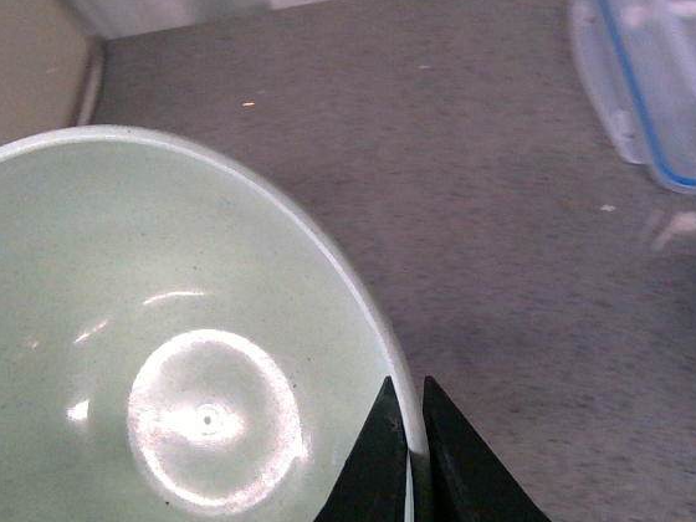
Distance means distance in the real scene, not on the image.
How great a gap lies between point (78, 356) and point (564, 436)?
216mm

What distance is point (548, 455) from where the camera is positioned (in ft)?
0.77

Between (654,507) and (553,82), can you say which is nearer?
(654,507)

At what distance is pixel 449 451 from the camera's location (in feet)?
0.24

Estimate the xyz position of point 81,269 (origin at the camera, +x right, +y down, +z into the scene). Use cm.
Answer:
(-7.1, 0.2, 13.2)

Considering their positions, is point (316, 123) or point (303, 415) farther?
point (316, 123)

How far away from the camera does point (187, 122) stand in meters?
0.41

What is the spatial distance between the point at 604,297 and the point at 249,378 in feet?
0.69

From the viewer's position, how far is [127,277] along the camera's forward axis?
0.445 ft

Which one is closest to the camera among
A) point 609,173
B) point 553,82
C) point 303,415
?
point 303,415

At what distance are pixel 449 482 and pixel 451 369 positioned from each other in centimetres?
20.3

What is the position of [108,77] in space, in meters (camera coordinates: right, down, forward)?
(-0.220, -0.168, 0.461)

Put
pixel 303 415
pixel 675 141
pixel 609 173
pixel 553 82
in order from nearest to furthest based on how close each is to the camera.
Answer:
pixel 303 415, pixel 675 141, pixel 609 173, pixel 553 82

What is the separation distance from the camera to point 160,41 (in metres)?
0.47

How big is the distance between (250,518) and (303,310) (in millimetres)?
61

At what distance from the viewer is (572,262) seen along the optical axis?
0.28 meters

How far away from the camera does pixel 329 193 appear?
0.34m

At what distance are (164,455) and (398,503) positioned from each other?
9.9 cm

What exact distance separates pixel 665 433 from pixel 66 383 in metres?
0.25

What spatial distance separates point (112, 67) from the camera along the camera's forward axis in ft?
1.53

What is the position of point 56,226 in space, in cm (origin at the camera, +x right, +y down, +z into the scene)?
(-7.0, -0.8, 12.0)

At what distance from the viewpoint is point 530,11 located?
369 millimetres

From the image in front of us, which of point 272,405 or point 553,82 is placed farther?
point 553,82
